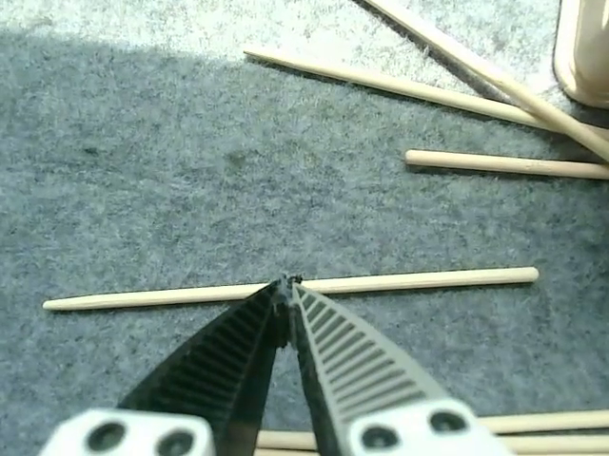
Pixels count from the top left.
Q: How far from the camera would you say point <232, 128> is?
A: ~18.0 centimeters.
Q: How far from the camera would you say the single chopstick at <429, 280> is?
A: ~16.4 centimeters.
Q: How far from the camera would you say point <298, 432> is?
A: ~16.1 centimeters.
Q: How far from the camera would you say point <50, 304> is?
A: ~17.4 centimeters.
